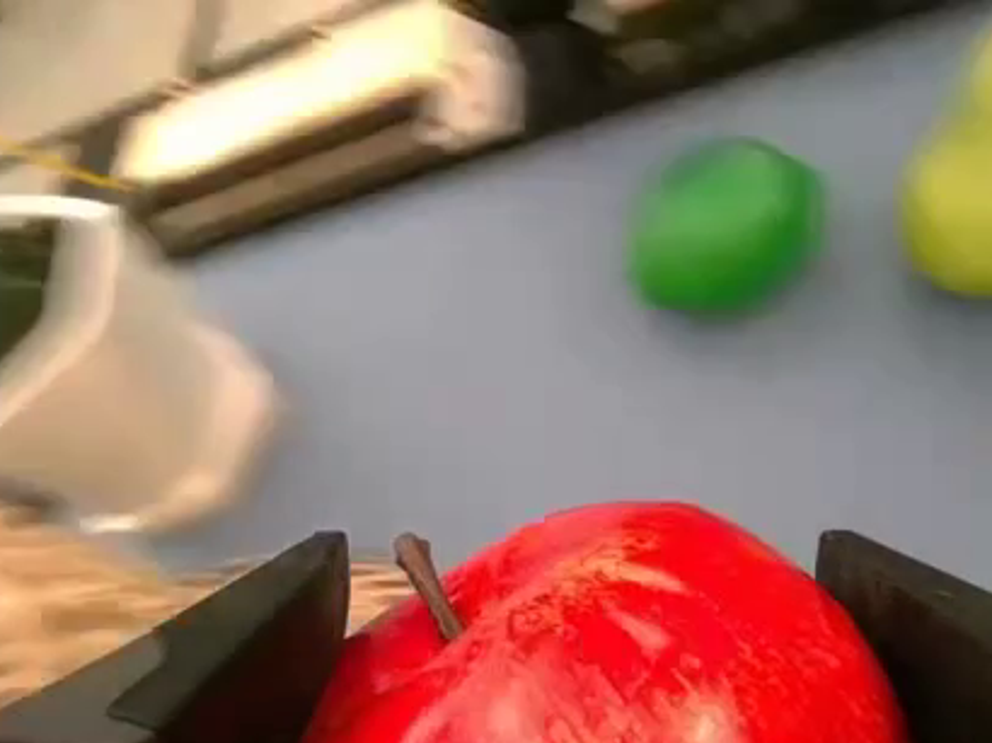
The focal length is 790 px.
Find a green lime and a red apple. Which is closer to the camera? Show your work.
Green lime: at (729, 219), depth ≈ 31.3 cm
Red apple: at (647, 724), depth ≈ 6.6 cm
Compare the depths: 6.6 < 31.3
Answer: red apple
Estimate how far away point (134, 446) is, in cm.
36.3
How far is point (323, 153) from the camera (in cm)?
50.0
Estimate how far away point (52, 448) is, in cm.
33.9
